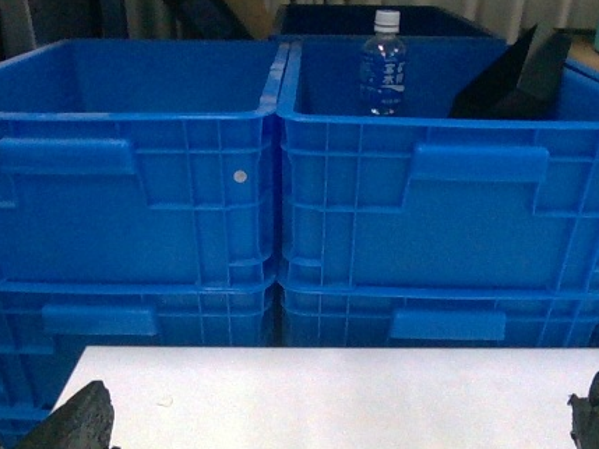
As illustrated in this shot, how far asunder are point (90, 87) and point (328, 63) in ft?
1.12

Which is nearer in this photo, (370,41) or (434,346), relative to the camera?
(434,346)

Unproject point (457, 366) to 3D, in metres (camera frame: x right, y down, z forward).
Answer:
(0.139, 0.125, 0.488)

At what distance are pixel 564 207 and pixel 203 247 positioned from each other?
0.30 metres

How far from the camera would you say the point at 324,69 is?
81.6cm

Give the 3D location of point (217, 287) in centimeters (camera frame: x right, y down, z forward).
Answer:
(-7.3, 5.6, 49.5)

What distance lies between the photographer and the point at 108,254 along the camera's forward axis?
48.3 centimetres

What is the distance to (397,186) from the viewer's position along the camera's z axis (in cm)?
45.9

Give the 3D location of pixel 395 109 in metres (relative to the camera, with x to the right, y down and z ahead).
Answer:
(0.128, -0.153, 0.770)

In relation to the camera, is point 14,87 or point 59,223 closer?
point 59,223

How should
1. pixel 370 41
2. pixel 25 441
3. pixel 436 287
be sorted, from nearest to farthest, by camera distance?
pixel 25 441
pixel 436 287
pixel 370 41

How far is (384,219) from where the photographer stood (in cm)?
47.3

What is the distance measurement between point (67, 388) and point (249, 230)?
19.8 centimetres

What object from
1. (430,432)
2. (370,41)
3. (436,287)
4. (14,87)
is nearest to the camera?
(430,432)

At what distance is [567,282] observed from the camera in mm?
499

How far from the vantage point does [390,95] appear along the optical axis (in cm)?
75.3

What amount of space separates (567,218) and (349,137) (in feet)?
0.65

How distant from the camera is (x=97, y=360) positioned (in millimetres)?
486

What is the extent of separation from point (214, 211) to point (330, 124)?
0.12 meters

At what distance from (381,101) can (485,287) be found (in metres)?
0.34

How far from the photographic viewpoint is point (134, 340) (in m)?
0.52

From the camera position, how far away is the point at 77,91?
818mm

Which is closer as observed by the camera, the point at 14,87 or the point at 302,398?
the point at 302,398
